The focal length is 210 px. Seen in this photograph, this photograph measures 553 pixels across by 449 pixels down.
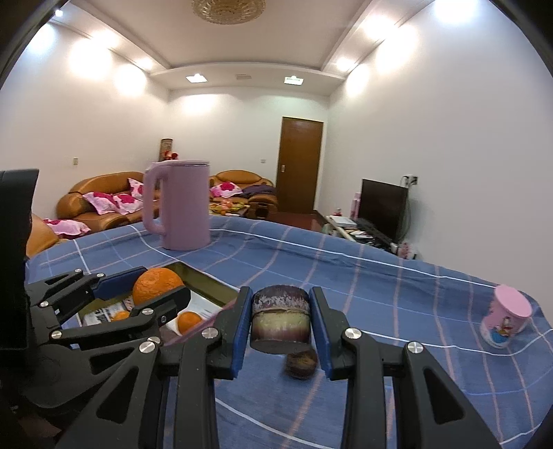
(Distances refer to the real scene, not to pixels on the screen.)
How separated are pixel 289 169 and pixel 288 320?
4.48 m

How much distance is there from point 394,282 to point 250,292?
353mm

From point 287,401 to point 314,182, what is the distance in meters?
4.55

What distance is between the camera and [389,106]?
1.67 metres

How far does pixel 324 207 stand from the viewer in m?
4.06

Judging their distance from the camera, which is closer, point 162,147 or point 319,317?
point 319,317

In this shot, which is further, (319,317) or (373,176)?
(373,176)

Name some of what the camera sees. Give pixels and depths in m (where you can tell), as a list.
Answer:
- orange (157, 285): 0.140 m
- pink cup (506, 316)
- tray (207, 280): 0.300 m
- pale yellow band (281, 318)

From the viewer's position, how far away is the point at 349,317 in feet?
0.99

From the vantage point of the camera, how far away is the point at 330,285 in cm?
38.9

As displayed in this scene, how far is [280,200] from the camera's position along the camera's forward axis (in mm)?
4507

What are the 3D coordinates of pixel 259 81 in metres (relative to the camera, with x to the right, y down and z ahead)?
(-0.390, -3.182, 3.463)

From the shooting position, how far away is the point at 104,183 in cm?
203.5

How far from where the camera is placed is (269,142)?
161.63 inches

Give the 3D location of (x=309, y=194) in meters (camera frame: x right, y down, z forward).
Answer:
(0.664, -0.936, 4.521)

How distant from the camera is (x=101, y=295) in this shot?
11.8cm

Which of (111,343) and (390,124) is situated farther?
(390,124)

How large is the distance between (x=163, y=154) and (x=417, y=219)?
459.6 centimetres
